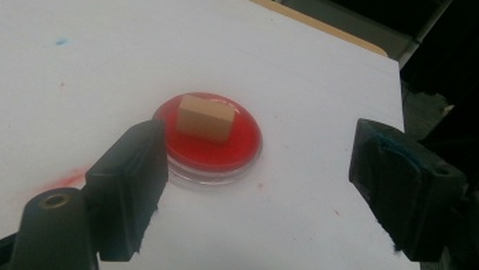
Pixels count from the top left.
<question>Compared to the small tan wooden block at (205, 119), which way vertically is the round red ink dish at (207, 162) in the image, down or up?</question>
<answer>Down.</answer>
<question>Is the small tan wooden block at (205, 119) narrow enough to fit between the fingers when they open to 50mm? Write 1 for yes and 0 for no.</question>
<answer>1</answer>
